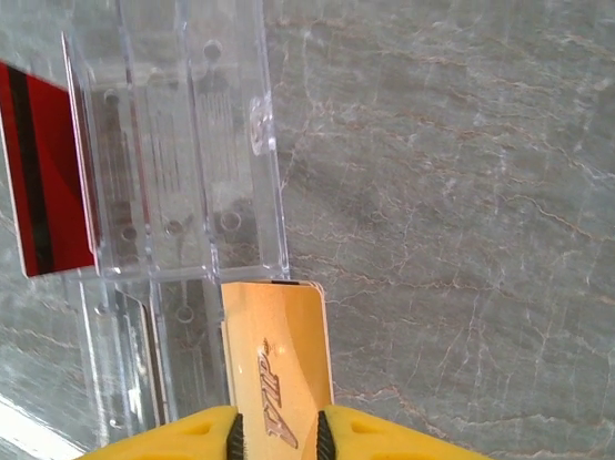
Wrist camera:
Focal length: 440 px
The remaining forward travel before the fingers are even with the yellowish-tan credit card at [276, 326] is 4.0cm.
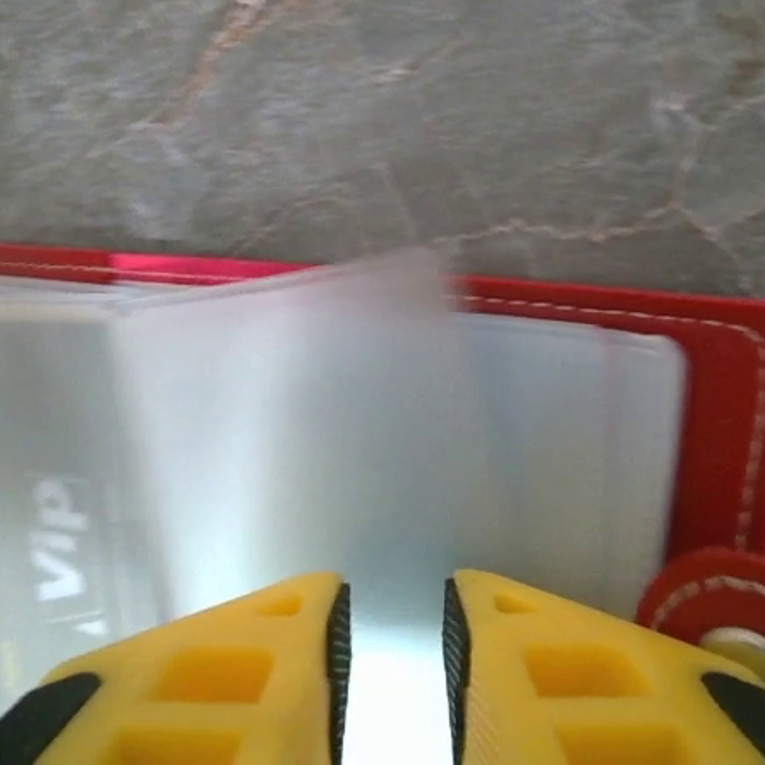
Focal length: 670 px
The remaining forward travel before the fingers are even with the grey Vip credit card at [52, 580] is 2.5cm.
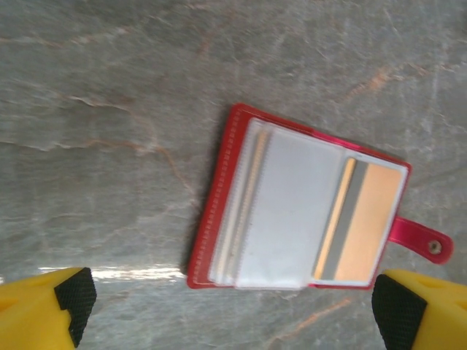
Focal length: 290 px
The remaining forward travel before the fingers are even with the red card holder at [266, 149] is 8.0cm.
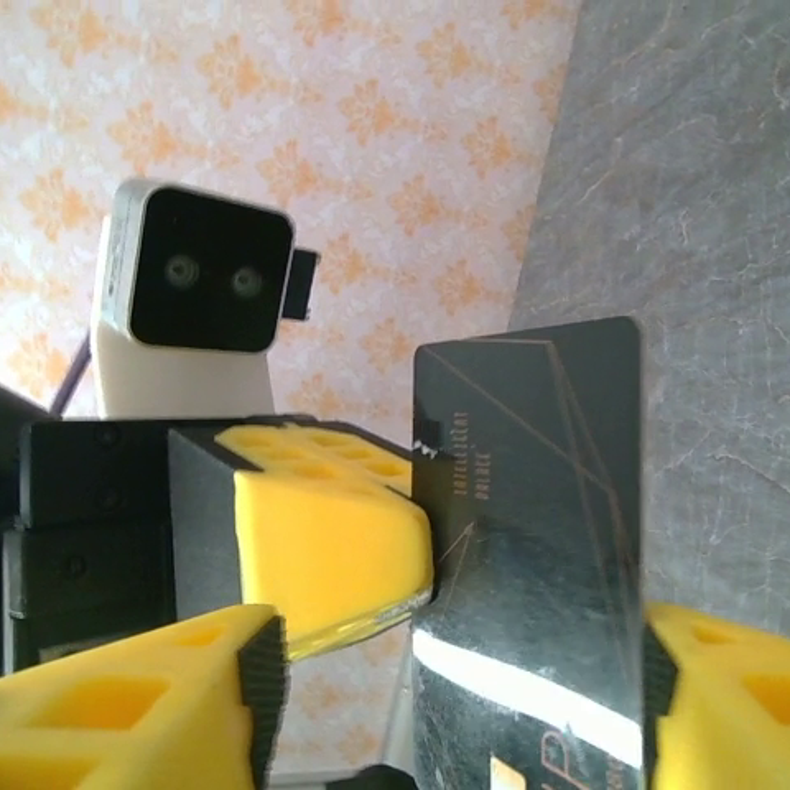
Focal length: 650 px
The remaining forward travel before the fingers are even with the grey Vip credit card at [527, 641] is 0.5cm.
